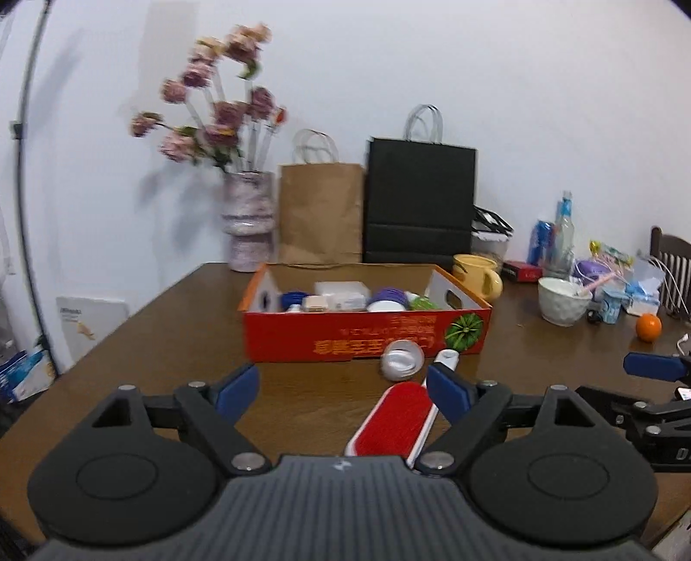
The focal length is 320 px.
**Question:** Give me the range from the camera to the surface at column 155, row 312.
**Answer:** 0.515 m

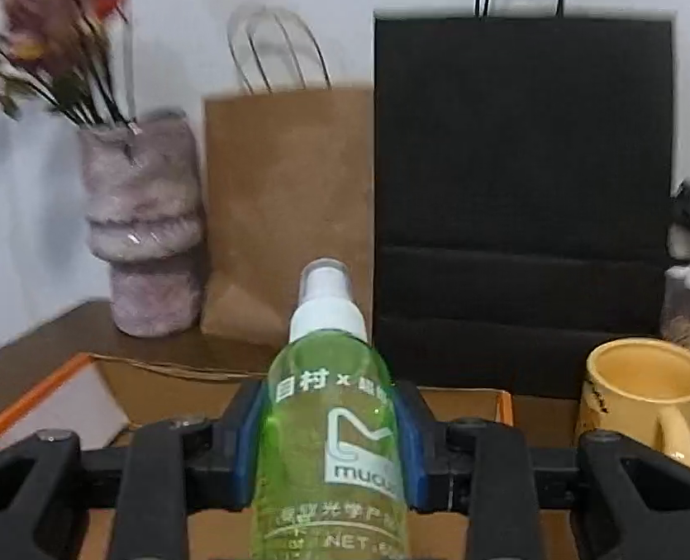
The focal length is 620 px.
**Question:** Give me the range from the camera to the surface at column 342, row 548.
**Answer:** 0.095 m

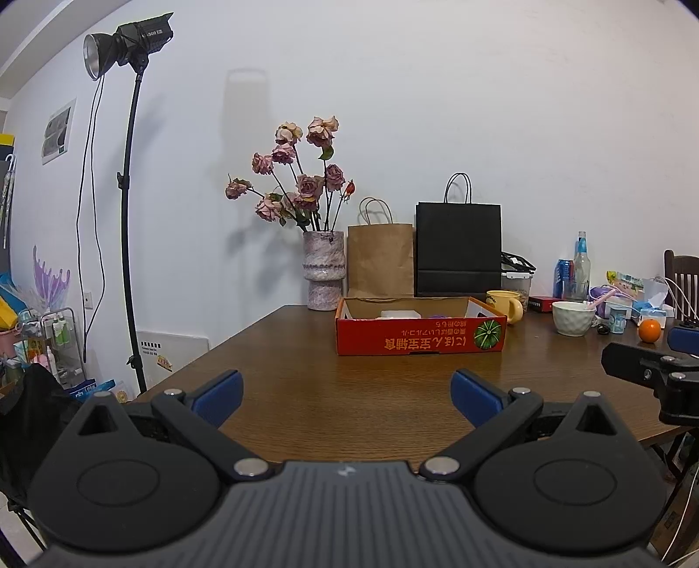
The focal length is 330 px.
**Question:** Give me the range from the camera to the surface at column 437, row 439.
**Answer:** 0.326 m

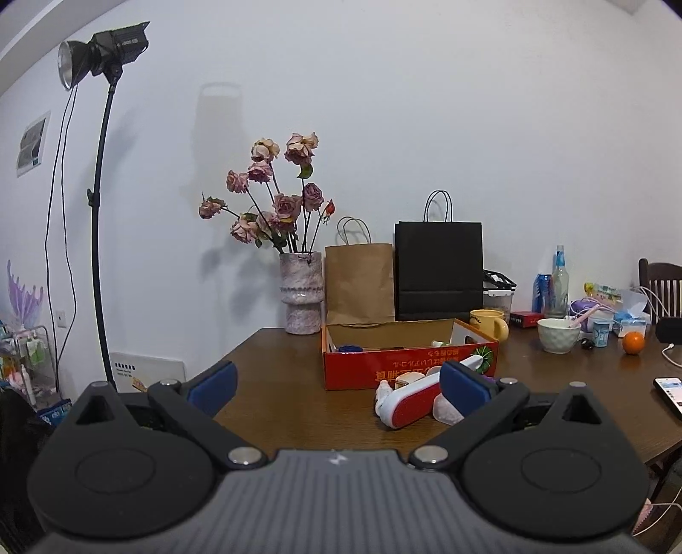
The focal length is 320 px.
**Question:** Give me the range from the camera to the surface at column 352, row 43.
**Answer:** 0.928 m

